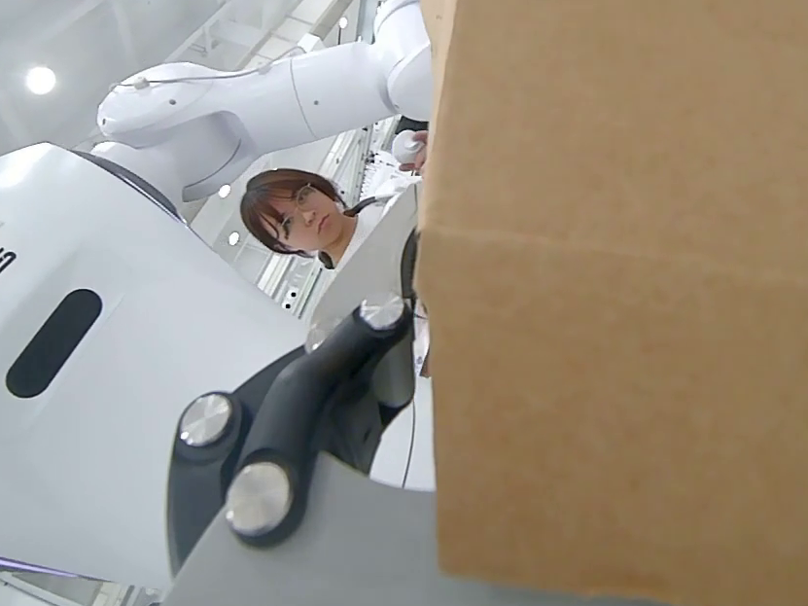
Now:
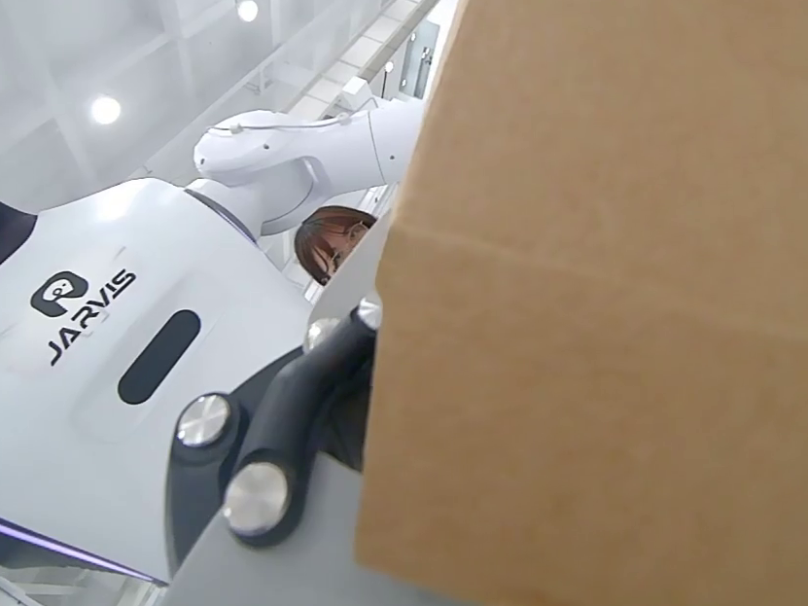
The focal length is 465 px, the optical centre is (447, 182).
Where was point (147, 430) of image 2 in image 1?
[46, 425]
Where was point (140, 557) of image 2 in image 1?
[60, 557]
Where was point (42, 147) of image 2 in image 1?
out of view
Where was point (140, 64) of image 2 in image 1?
[73, 29]
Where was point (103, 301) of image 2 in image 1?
out of view
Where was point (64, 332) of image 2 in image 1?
out of view
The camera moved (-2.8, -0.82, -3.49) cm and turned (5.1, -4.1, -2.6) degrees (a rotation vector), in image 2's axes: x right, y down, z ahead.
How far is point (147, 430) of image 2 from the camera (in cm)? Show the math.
Match in image 1: (46, 425)
Lens distortion: too large to triangulate
Depth by eye ≈ 30.4 cm
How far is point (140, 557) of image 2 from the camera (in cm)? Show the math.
Match in image 1: (60, 557)
Lens distortion: too large to triangulate
Depth by eye ≈ 30.0 cm
